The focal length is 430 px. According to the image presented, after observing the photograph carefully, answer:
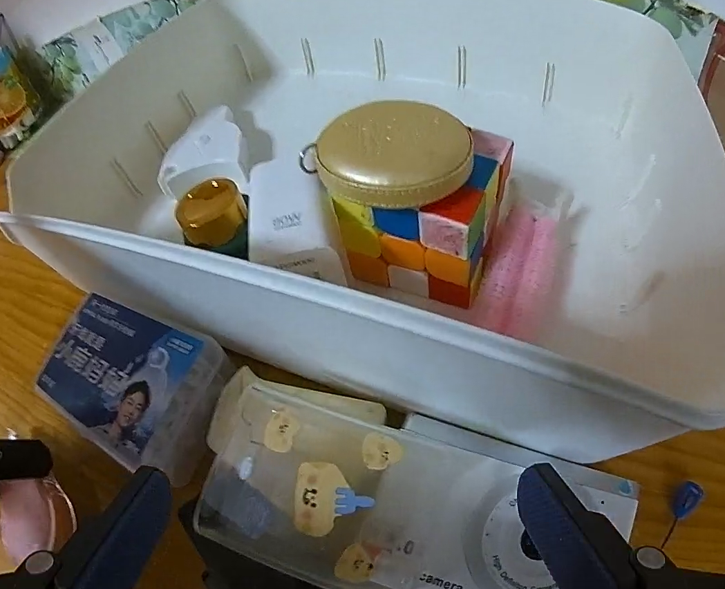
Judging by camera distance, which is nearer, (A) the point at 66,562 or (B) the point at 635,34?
(A) the point at 66,562

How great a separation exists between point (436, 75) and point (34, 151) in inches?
10.30

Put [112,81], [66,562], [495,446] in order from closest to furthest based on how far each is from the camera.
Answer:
[66,562], [495,446], [112,81]

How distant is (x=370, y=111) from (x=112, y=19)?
0.38m

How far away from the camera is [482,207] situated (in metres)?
0.14

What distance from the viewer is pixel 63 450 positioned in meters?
0.17

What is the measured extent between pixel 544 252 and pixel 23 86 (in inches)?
24.13

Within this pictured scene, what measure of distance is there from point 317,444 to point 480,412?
0.178 feet

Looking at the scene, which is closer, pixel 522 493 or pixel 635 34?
pixel 522 493

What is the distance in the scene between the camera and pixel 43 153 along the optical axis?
0.18 meters

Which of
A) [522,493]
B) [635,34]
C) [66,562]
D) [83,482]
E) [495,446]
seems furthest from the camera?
[635,34]

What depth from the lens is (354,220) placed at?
15.8 centimetres

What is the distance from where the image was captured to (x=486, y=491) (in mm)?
120

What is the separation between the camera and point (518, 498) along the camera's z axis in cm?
10.3

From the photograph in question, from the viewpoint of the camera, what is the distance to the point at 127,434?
0.13 metres

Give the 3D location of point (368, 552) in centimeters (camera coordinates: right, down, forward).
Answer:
(0.2, 7.8, 11.4)

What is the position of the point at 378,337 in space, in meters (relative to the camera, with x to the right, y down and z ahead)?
(0.004, 0.009, 0.094)

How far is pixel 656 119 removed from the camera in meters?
0.17

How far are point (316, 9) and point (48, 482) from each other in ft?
1.08

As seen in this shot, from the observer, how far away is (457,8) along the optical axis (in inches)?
8.83

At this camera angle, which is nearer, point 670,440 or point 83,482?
point 670,440

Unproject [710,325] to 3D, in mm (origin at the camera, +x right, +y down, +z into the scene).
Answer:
(95, 5, 87)

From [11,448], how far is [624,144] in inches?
14.22
